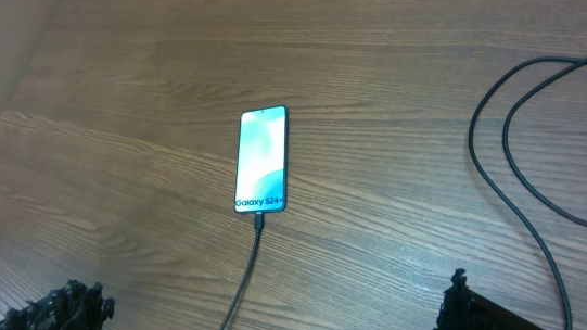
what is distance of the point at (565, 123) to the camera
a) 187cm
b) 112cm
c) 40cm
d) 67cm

c)

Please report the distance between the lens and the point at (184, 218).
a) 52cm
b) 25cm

a)

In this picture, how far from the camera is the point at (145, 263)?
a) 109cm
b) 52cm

b)

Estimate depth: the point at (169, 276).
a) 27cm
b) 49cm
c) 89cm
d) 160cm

b)

